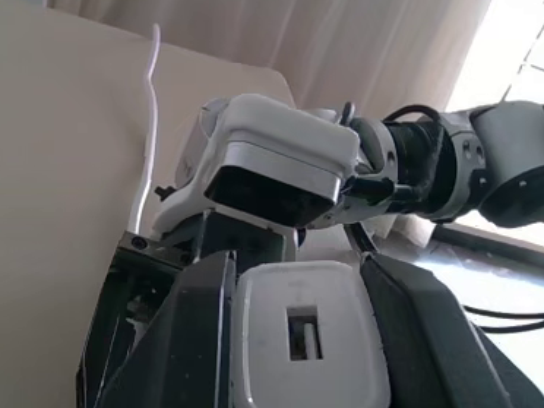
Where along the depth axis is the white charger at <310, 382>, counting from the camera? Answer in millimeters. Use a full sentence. The distance between the lens and the white charger at <310, 382> is 76 millimeters.
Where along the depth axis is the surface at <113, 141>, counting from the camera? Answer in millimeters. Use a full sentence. The distance between the lens and the surface at <113, 141> is 430 millimeters.
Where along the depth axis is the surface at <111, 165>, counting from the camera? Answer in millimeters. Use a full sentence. The distance between the lens and the surface at <111, 165> is 397 millimeters.
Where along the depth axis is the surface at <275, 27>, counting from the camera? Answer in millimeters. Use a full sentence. The distance between the lens and the surface at <275, 27> is 1338 millimeters.
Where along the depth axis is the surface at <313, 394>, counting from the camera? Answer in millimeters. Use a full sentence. The distance between the lens and the surface at <313, 394> is 74 millimeters.
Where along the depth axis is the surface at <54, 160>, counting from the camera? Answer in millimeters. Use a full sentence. The distance between the lens and the surface at <54, 160> is 381 millimeters.
